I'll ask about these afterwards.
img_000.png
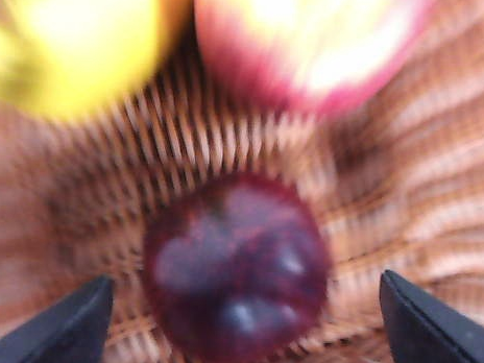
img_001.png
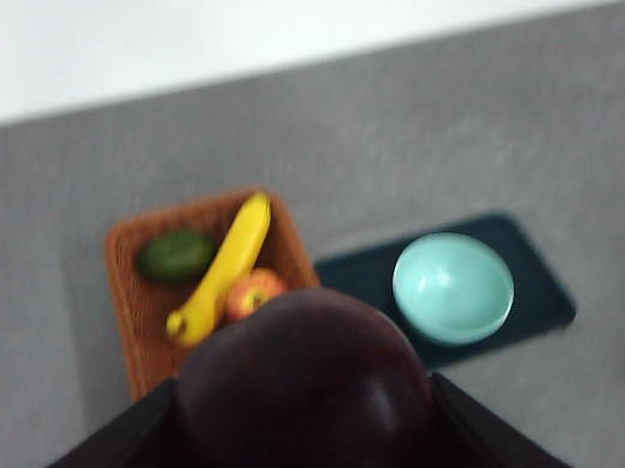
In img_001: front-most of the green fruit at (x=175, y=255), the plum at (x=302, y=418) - The plum.
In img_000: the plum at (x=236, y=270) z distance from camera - 132 millimetres.
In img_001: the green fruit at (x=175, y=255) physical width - 53 millimetres.
